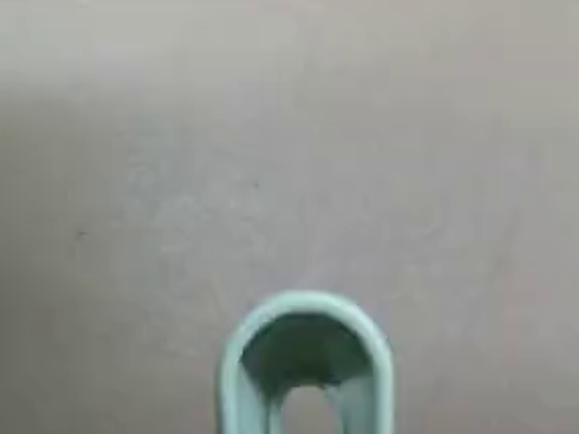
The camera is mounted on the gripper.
**Give me the range from the camera to the spot at column 396, row 241. Answer in cm.**
About 24.9cm.

**Give me the range from the camera to the spot at column 496, row 21. Answer in cm.**
About 27.6cm.

**Give me the range from the camera to the spot at column 41, row 78. Answer in cm.**
About 28.3cm.

**Give me the range from the camera to the spot at column 45, row 147. Answer in cm.**
About 27.3cm.

**Give me the range from the camera to the spot at column 478, row 109. Answer in cm.**
About 26.4cm.

**Give me the range from the camera to the spot at column 567, row 245. Answer in cm.**
About 24.3cm.

**Give me the depth of the spot at column 294, row 373. Answer in cm.**
About 14.4cm.

